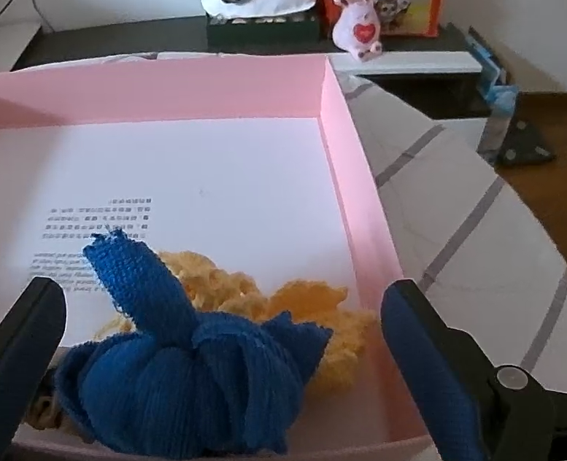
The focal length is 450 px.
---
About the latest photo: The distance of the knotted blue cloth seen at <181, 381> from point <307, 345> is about 4.3 centimeters.
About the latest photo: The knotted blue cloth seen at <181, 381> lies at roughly 12.1 centimeters from the camera.
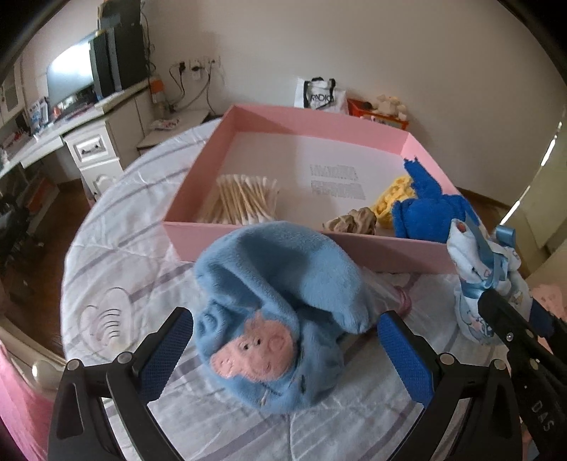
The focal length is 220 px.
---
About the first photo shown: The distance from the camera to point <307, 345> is 14.4 centimeters.
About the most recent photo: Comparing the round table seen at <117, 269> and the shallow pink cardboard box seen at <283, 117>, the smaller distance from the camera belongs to the round table.
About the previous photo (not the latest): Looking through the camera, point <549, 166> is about 154.0 centimeters away.
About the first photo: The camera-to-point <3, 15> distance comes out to 109.4 centimeters.
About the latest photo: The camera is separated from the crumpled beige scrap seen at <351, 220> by 18.5 centimeters.
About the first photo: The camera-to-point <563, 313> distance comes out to 22.3 centimeters.
